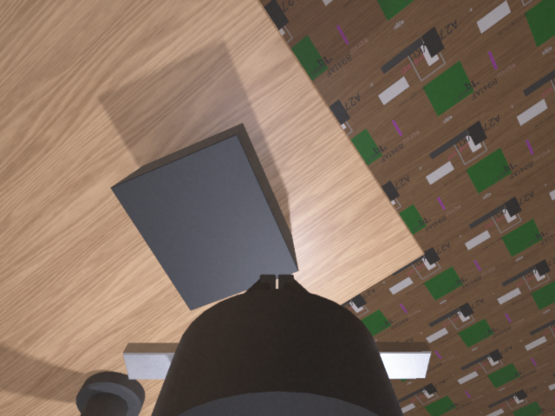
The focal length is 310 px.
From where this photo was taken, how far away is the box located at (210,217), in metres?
I'd say 0.274 m.
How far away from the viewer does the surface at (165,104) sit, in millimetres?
Roughly 310 mm.
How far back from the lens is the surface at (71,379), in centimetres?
I'd say 44.2 cm.
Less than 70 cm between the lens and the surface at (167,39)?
Yes
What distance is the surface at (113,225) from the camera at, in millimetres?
Maybe 357 mm.
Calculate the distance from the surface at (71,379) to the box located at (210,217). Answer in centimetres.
About 37.4 cm, straight-line.
